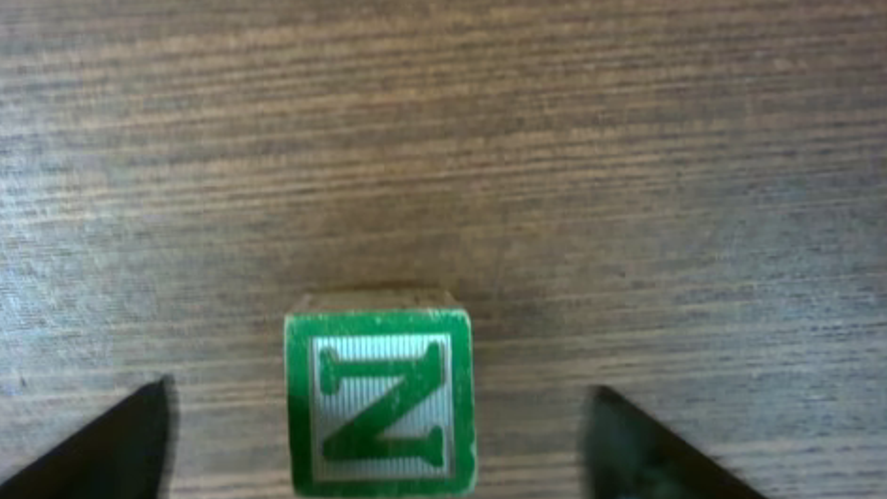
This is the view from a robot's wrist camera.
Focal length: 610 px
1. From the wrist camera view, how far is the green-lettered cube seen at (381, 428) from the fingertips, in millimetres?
3 mm
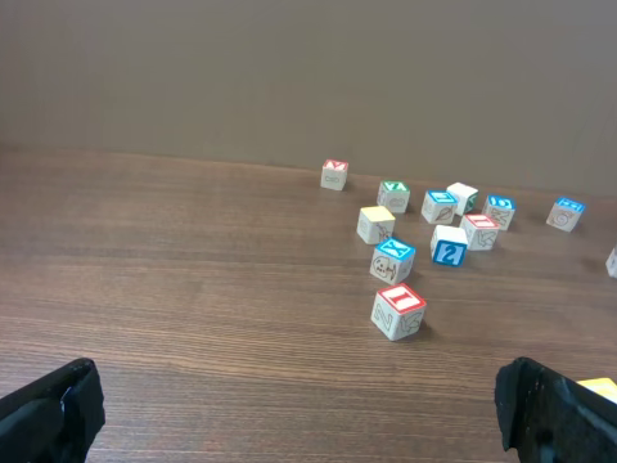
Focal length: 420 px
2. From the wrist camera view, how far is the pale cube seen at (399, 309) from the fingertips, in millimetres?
242 mm
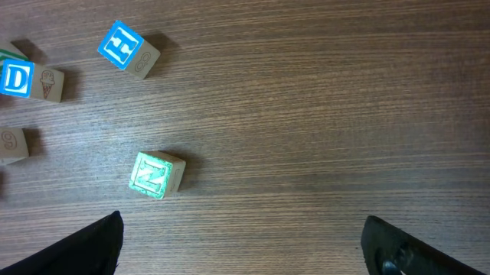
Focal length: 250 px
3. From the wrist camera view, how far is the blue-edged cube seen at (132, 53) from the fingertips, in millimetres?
162 mm
